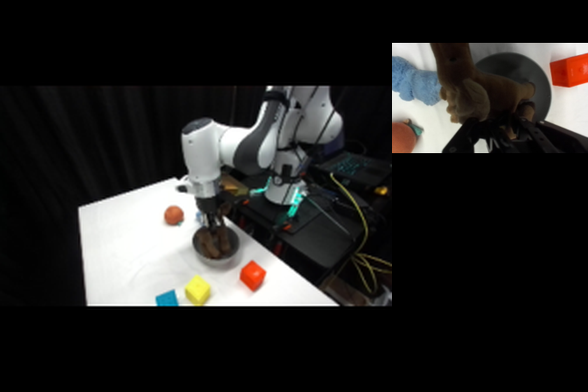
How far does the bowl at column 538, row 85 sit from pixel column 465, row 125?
17.6 centimetres
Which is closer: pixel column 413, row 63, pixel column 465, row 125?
Pixel column 465, row 125
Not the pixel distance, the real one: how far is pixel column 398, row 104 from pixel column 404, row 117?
3.5 centimetres
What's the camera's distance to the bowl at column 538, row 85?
21.9 centimetres
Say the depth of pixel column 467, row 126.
10.6 centimetres
